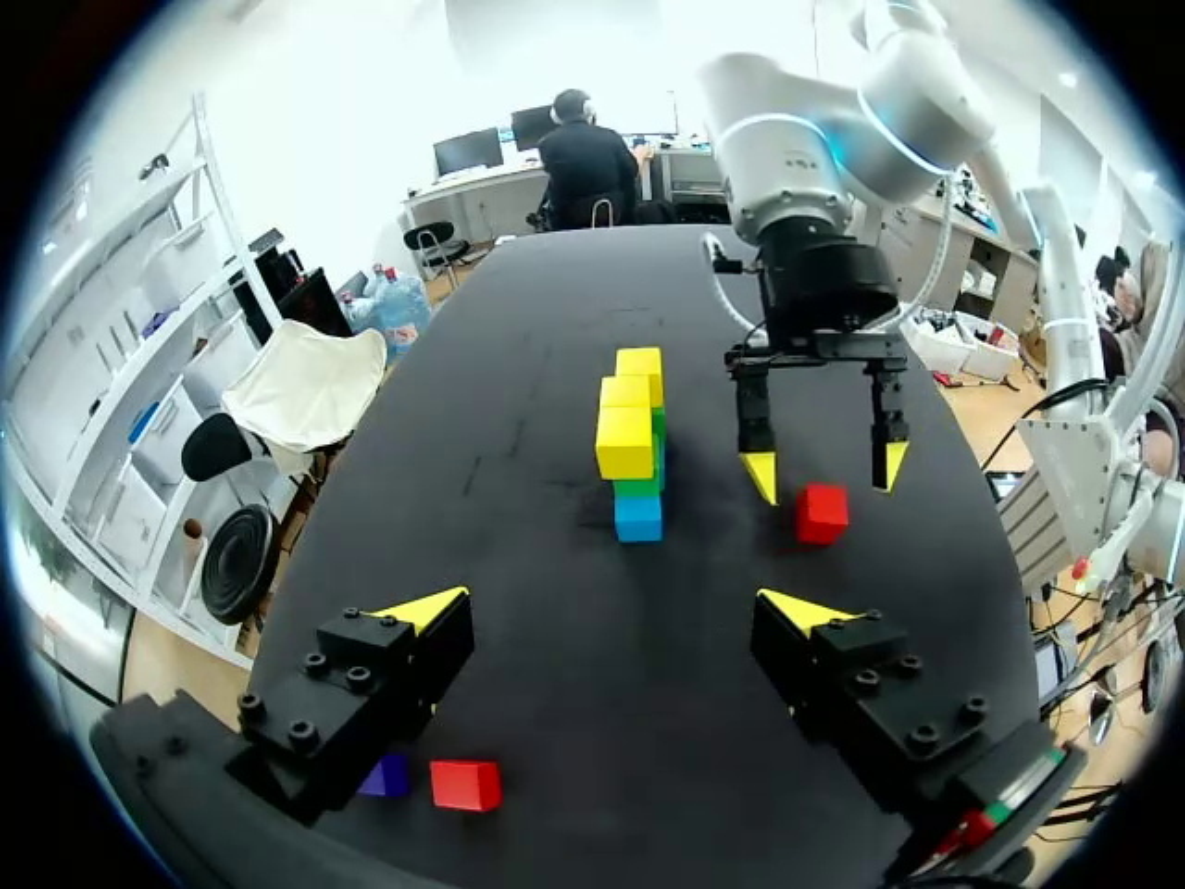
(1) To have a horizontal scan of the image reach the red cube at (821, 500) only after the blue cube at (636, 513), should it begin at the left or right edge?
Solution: Left
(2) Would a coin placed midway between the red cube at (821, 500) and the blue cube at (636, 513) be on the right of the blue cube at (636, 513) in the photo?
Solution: Yes
